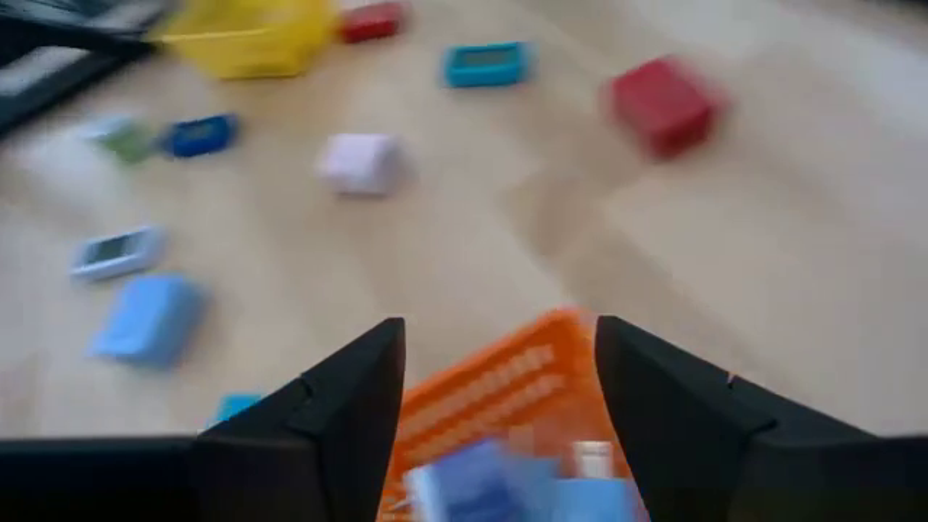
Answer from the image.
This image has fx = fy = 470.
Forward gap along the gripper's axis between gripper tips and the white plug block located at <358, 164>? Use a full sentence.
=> The white plug block located at <358, 164> lies ahead of the gripper tips, along the gripper axis, by 22.7 cm.
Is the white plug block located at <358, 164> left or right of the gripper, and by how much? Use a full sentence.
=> To be in line with the white plug block located at <358, 164>, the fingertips should slide 8.2 cm left.
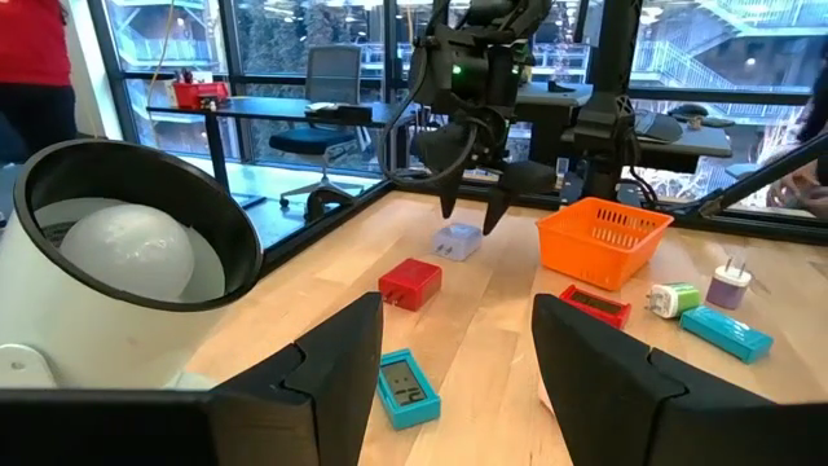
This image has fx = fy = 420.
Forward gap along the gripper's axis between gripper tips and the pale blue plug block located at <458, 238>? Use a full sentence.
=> The pale blue plug block located at <458, 238> lies ahead of the gripper tips, along the gripper axis, by 41.2 cm.
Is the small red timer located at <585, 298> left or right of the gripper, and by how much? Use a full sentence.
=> To be in line with the small red timer located at <585, 298>, the fingertips should slide 16.1 cm right.
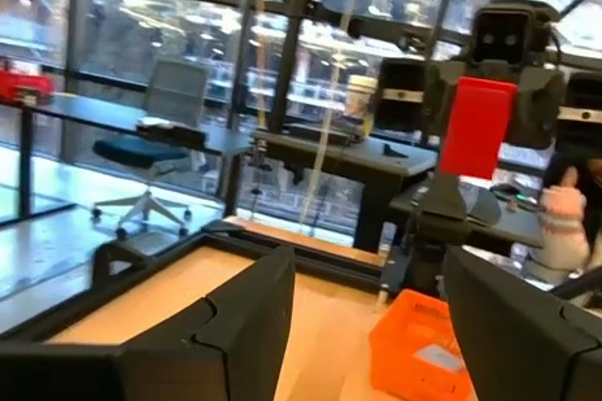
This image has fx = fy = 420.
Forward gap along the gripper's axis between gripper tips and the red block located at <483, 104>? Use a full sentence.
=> The red block located at <483, 104> lies ahead of the gripper tips, along the gripper axis, by 17.3 cm.
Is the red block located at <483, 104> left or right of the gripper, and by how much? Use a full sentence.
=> To be in line with the red block located at <483, 104>, the fingertips should slide 8.7 cm right.
